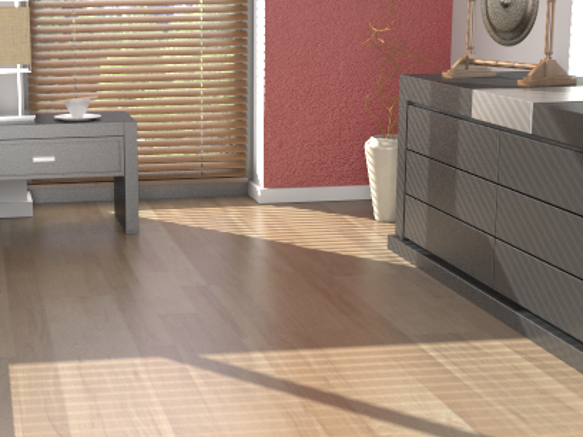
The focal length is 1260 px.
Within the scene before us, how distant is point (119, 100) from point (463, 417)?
2.95m

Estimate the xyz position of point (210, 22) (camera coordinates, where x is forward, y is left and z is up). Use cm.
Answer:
(544, 35, 84)

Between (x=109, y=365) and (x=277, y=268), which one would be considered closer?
(x=109, y=365)

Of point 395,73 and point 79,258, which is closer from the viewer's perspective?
point 79,258

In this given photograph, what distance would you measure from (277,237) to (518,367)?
1.67 m

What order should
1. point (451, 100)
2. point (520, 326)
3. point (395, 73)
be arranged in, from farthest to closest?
point (395, 73) → point (451, 100) → point (520, 326)

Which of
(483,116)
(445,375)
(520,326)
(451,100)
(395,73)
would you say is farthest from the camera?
(395,73)

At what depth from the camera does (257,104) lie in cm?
544

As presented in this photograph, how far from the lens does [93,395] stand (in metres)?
2.87

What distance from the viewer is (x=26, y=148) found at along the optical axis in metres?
4.58

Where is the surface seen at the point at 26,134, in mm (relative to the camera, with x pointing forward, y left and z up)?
(4564, 968, 310)

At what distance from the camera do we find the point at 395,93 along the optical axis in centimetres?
545

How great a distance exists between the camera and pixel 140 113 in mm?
5369

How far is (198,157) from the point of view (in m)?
5.48

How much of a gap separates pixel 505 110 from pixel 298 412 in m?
1.18

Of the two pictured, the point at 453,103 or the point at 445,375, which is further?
the point at 453,103

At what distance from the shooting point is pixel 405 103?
4.33 meters

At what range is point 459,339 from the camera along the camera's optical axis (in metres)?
3.39

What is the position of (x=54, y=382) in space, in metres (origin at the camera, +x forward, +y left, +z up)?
(2.96, 0.56, -0.39)

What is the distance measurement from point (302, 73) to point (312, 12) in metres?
0.25

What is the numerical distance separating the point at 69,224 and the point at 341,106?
1.28 m

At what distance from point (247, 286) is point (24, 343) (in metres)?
0.87

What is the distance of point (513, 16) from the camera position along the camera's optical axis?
402cm
